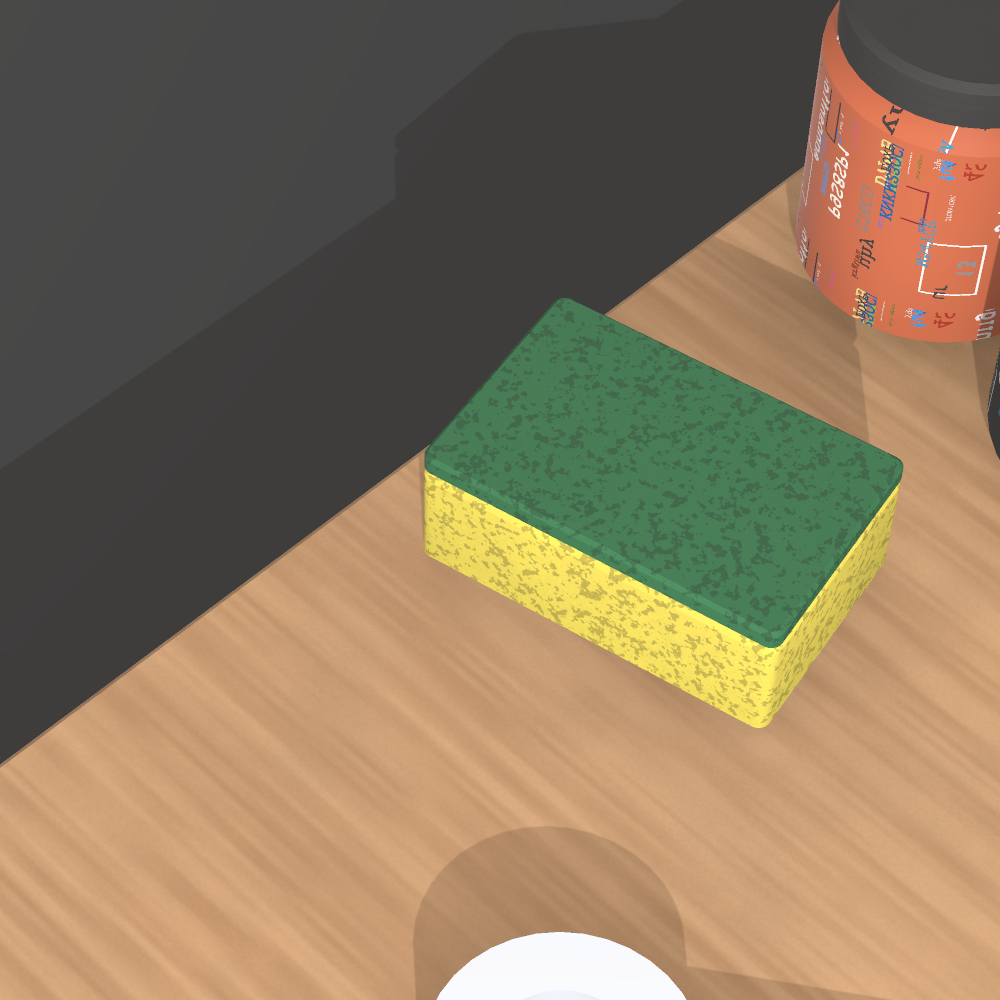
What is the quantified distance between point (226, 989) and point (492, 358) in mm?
410

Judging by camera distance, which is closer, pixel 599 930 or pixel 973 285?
pixel 599 930

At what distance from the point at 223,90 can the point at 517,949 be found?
11.42 inches

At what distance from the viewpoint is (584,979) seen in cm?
65.0

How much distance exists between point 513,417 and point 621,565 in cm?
5.0

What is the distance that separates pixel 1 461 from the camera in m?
0.858

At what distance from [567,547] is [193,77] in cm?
19.7

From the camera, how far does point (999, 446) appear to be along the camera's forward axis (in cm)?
76.0

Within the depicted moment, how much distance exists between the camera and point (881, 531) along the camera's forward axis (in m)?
0.727

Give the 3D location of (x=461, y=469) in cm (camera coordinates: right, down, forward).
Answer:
(-0.9, -0.7, 71.3)

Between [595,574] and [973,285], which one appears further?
[973,285]

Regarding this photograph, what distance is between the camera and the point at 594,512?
0.705m

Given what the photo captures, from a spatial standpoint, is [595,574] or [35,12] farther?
[35,12]

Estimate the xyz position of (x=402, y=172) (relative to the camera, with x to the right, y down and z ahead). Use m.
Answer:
(-0.030, -0.102, 0.927)

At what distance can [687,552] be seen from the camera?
0.698 meters

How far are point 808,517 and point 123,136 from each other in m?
0.230

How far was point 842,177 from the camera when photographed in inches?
30.02

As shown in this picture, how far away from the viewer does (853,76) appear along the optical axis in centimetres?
74.5

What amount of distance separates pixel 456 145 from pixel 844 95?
0.219 metres

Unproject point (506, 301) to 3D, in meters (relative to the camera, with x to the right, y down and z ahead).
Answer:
(0.002, -0.069, 1.024)

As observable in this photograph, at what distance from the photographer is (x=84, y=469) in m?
0.892
